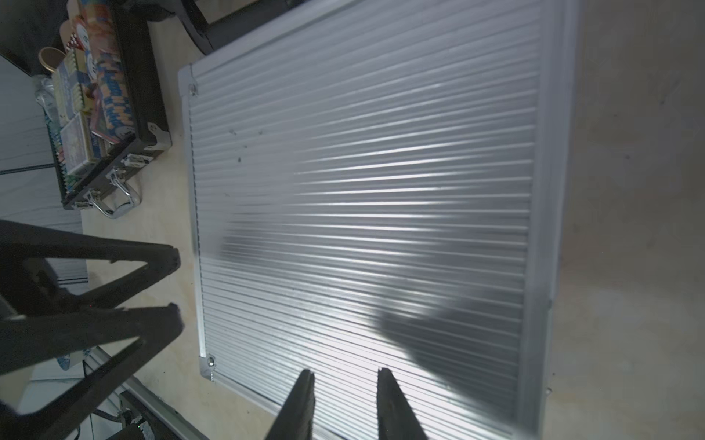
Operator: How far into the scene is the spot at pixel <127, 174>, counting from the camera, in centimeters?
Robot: The camera is 34.3 centimeters from the spot at pixel <127, 174>.
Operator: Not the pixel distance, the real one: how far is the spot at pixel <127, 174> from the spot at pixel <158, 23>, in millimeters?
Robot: It's about 184 millimeters.
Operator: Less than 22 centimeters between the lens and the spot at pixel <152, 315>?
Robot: Yes.
